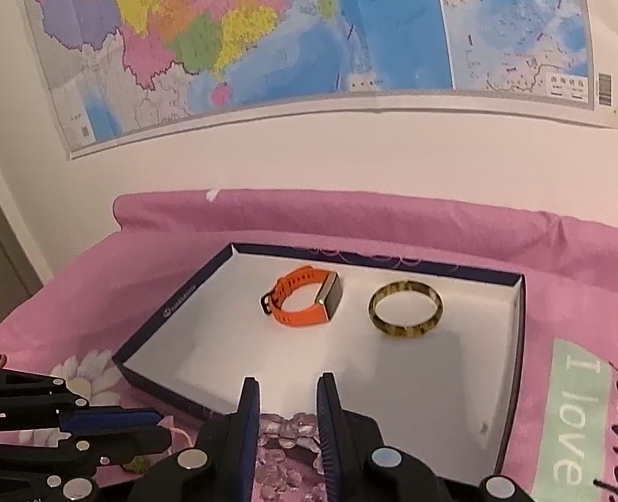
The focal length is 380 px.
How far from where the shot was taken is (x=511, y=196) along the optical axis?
0.329 metres

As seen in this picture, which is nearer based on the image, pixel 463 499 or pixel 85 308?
pixel 463 499

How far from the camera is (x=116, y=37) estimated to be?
456mm

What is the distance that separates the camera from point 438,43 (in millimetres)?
289

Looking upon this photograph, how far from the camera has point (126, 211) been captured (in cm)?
63.3

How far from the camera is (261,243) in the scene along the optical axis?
1.358ft

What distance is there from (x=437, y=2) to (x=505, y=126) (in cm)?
12.7

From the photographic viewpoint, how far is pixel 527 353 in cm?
23.5

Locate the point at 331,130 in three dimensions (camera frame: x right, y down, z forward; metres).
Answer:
(0.026, -0.133, 0.397)

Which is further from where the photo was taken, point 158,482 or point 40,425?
point 40,425

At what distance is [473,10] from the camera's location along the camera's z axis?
25.4cm

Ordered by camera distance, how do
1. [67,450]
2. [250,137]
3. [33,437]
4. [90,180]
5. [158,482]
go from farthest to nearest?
[90,180], [250,137], [33,437], [67,450], [158,482]

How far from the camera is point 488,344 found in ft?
0.826

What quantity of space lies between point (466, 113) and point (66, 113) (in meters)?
0.739

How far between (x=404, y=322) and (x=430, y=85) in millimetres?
219

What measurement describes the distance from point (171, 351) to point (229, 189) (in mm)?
268

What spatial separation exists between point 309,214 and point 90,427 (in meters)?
0.336

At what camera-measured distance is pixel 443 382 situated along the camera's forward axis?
9.23 inches

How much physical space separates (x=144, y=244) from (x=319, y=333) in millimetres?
348

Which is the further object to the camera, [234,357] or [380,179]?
[380,179]

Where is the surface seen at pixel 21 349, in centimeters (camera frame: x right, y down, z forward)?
(-36.6, 11.4, 36.2)

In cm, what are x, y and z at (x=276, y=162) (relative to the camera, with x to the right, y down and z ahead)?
(-3.9, -11.1, 45.8)

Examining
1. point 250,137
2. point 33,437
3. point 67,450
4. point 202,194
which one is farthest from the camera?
point 202,194
